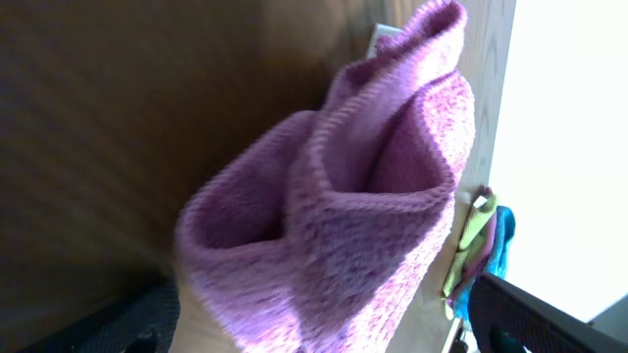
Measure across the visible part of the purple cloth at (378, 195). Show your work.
Physical size ≈ 13.0 cm
Edges: (225, 325), (473, 116)
Size in pixels = √((473 - 225)² + (325 - 116)²) = 324 px
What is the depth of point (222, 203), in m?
0.095
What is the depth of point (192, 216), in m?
0.088
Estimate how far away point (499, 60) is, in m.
0.391
